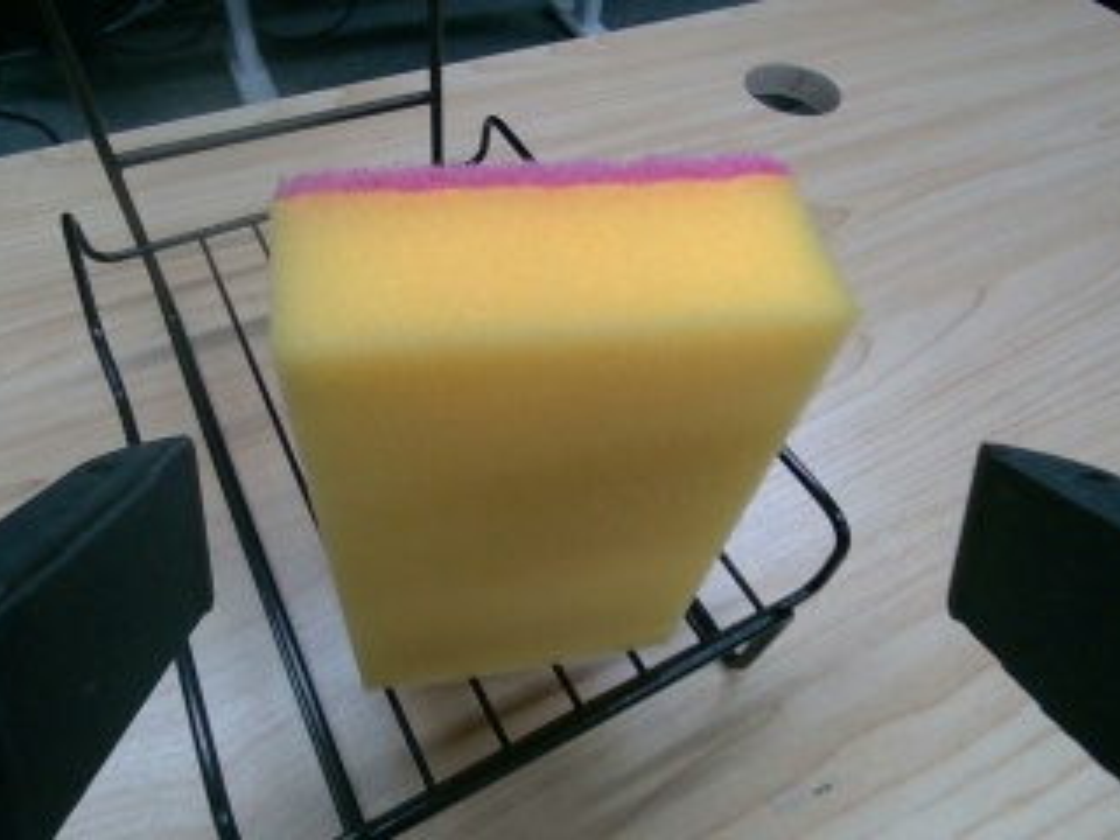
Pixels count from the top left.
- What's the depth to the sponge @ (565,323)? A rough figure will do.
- about 9 cm
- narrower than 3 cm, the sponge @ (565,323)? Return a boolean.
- false
